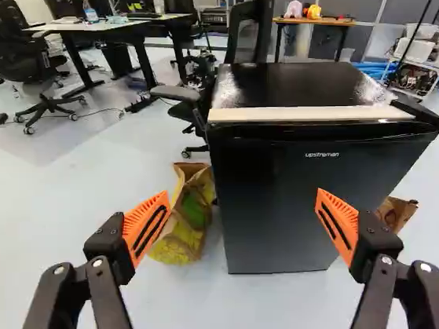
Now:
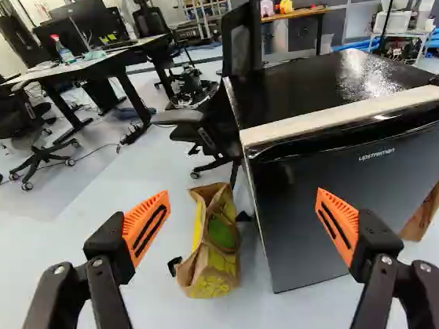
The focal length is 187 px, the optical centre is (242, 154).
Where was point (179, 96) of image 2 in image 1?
[190, 77]
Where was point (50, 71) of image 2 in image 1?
[72, 26]
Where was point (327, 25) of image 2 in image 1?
[350, 39]
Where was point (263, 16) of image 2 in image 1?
[289, 16]
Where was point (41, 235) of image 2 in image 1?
[31, 177]
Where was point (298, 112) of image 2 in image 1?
[268, 104]
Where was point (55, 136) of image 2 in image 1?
[65, 90]
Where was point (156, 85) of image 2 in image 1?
[172, 62]
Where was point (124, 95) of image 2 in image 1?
[138, 65]
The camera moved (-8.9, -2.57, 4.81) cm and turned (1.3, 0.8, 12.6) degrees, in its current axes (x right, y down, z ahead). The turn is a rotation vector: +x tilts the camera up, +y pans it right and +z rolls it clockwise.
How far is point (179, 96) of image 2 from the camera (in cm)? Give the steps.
Same point in image 1: (190, 77)
Lens distortion: small
Without the rotation = (190, 77) rotated by (-1.3, -0.8, -12.6) degrees = (173, 95)
Shift in x = 173 - 179 = -6 px, too small to triangulate
Depth ≈ 234.1 cm
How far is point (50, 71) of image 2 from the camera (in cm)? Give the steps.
Same point in image 1: (72, 26)
Lens distortion: too large to triangulate
Depth ≈ 141.9 cm
